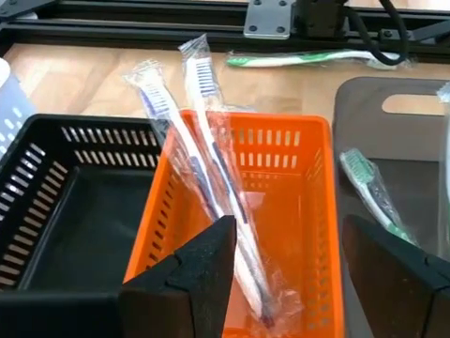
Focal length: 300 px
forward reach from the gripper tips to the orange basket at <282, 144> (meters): 0.129
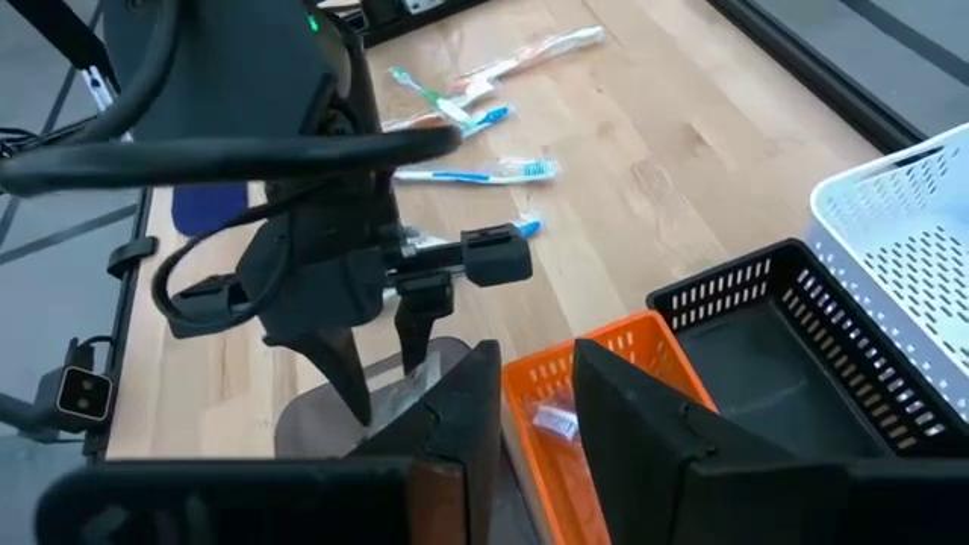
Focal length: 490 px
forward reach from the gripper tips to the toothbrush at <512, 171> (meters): 0.400
